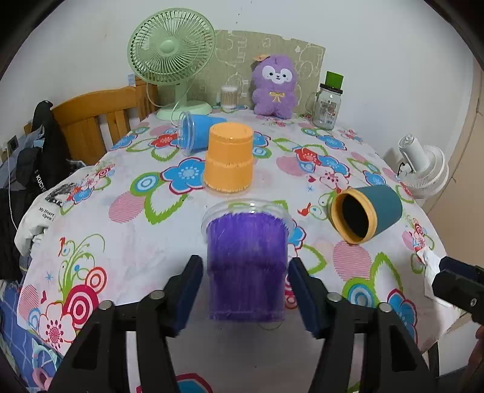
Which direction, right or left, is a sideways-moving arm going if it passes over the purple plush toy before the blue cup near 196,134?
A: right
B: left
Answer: B
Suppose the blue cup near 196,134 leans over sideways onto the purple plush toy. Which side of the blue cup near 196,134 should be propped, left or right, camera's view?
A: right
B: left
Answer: A
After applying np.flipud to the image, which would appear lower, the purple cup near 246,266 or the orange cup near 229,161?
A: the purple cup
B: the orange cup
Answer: B
